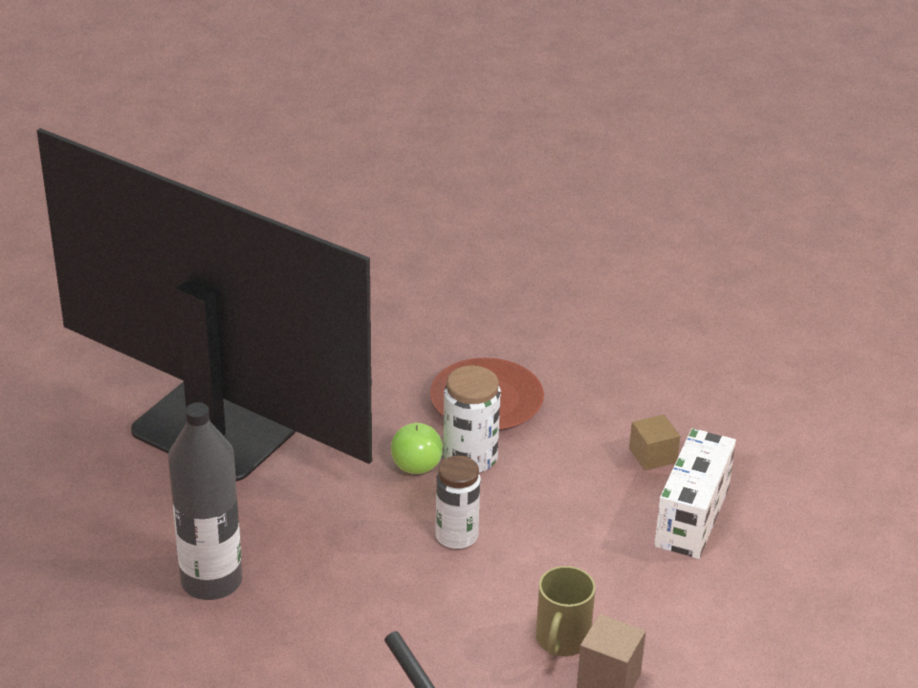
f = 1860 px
Assess if the spot at (x=177, y=174) is at a larger distance from the camera than the box @ (x=610, y=655). Return a boolean. True
Is the jar @ (x=471, y=416) at a shallower depth than the spot at (x=423, y=686)? Return a boolean. False
I need to know which is nearer the camera, the monitor @ (x=212, y=305) or the spot at (x=517, y=71). The monitor @ (x=212, y=305).
